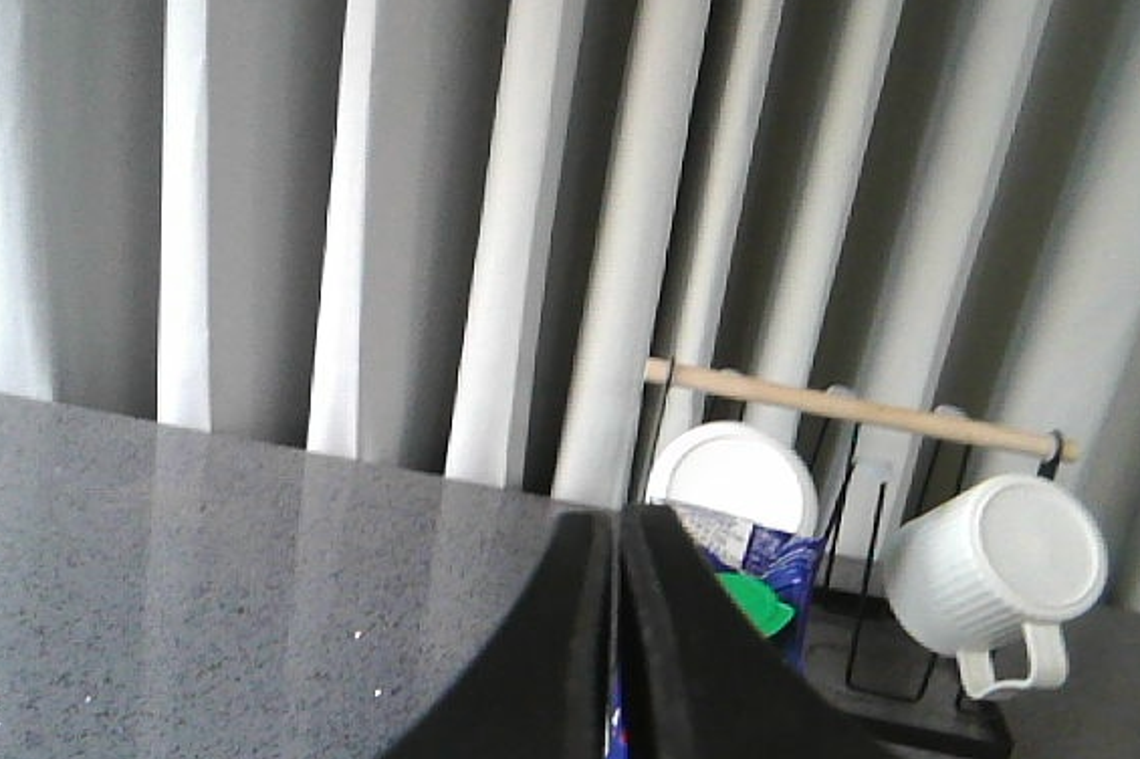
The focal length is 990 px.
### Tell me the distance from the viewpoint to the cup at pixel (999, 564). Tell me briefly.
48.5cm, roughly.

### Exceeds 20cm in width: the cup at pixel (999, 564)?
nope

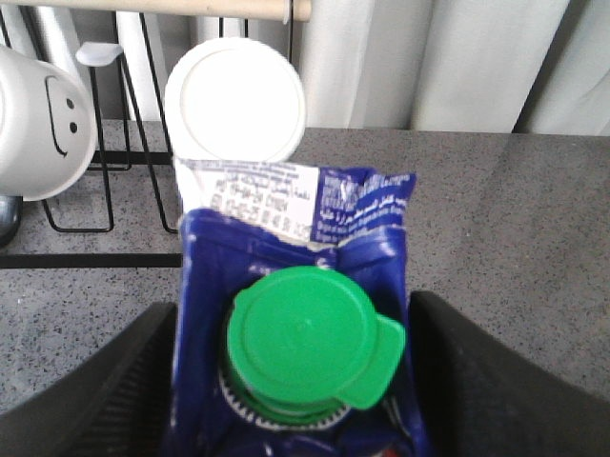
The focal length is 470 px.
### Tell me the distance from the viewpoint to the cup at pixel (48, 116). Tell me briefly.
24.7cm, roughly.

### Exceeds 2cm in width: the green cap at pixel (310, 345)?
yep

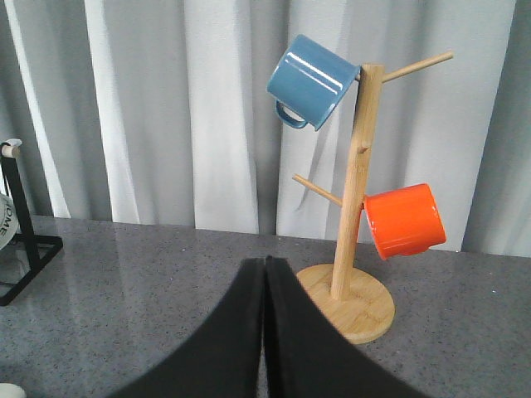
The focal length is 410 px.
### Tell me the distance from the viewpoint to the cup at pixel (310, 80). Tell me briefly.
37.4cm, roughly.

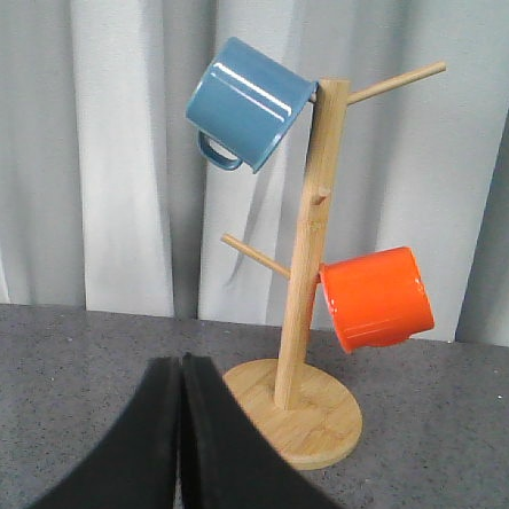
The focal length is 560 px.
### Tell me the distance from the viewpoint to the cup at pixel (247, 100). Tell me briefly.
37.0cm, roughly.

